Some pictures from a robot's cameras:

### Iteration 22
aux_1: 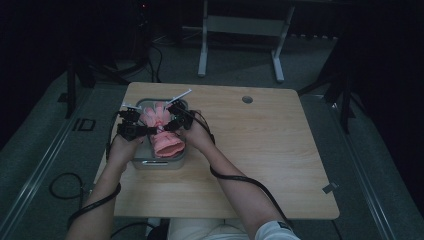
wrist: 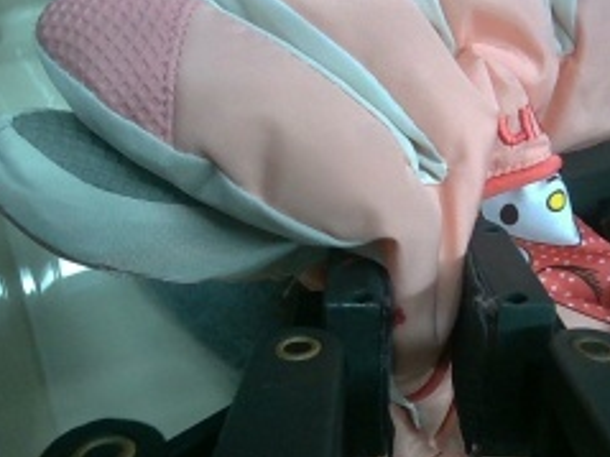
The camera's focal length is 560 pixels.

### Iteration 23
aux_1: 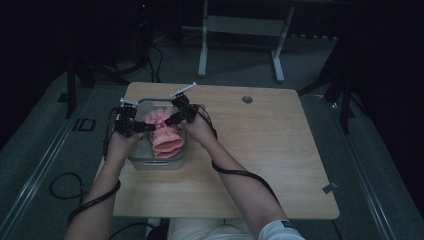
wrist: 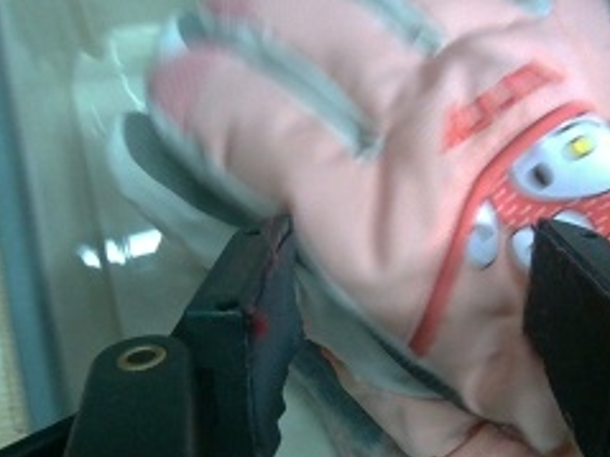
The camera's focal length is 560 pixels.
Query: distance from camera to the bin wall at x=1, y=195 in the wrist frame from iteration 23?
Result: The depth is 11.0 cm.

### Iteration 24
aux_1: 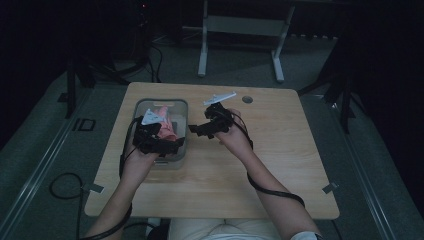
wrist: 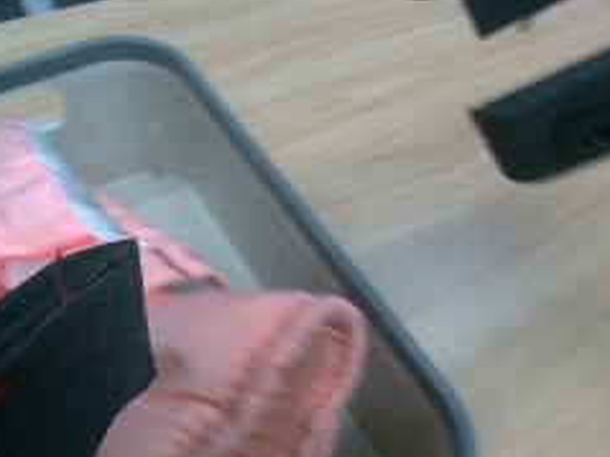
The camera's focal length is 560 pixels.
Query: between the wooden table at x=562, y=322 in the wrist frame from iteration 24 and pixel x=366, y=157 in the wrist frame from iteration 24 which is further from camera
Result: I'd go with pixel x=366, y=157 in the wrist frame from iteration 24.
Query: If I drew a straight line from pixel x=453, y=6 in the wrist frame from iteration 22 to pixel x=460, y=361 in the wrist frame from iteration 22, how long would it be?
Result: They're about 5.5 cm apart.
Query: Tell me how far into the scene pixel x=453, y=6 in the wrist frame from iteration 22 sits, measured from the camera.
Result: Pixel x=453, y=6 in the wrist frame from iteration 22 sits about 8.4 cm away.
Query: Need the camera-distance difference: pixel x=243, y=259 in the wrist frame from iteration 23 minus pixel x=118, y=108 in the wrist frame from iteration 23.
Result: Estimated -12.5 cm.
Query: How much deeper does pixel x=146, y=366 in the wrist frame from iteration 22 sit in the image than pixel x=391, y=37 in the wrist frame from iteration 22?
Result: By about 9.4 cm.
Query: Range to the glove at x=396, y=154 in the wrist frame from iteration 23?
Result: Depth: 10.5 cm.
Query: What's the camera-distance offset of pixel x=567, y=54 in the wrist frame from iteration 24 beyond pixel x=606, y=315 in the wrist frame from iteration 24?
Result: by 15.1 cm
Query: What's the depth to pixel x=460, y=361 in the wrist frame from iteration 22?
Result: Roughly 8.4 cm from the viewpoint.
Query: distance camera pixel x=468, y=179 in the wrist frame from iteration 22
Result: It's roughly 8.4 cm from the lens.
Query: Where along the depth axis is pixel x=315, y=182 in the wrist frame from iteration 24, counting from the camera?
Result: Pixel x=315, y=182 in the wrist frame from iteration 24 sits about 35.0 cm away.
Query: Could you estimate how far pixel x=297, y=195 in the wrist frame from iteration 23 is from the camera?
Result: Close to 10.1 cm.
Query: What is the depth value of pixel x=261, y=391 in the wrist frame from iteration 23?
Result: I'd say 7.6 cm.
